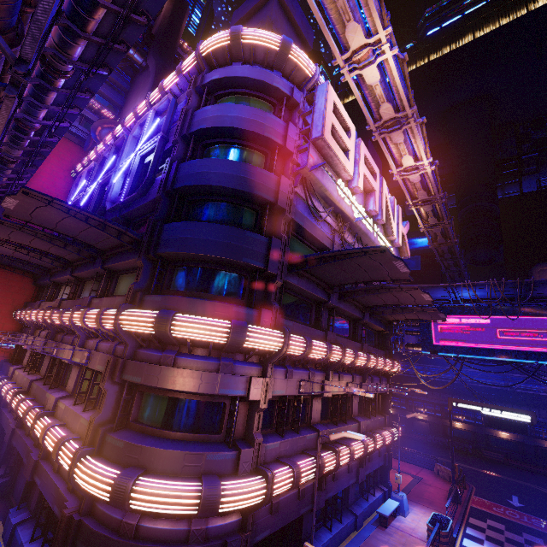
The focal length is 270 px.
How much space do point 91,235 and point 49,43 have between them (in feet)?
22.8

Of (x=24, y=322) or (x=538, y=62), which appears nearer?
(x=24, y=322)

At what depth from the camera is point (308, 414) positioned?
13.5 m

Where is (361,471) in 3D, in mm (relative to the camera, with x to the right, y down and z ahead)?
(5210, 11654, 16109)

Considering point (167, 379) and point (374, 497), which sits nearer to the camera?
point (167, 379)

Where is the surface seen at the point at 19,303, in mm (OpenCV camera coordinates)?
(-21150, 2524, 22750)

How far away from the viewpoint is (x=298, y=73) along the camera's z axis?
13945 mm

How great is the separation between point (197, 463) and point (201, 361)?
3001mm

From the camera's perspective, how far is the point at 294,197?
1284cm

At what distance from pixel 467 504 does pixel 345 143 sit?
2753cm

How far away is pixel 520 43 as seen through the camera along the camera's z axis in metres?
55.6

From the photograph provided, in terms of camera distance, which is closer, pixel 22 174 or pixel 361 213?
pixel 361 213

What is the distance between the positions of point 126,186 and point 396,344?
26627mm

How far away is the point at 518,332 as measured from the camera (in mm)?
21531

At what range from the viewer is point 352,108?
78.7 m

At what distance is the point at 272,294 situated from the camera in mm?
10945

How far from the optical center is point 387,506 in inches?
659

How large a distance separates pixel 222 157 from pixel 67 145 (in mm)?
23519

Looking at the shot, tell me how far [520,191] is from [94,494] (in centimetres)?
9192

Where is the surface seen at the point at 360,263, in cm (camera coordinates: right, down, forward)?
(364, -41, 1146)

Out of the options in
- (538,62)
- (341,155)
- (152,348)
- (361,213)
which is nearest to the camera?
(152,348)

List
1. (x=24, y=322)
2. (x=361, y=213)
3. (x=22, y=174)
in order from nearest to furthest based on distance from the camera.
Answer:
1. (x=361, y=213)
2. (x=22, y=174)
3. (x=24, y=322)

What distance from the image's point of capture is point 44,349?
630 inches
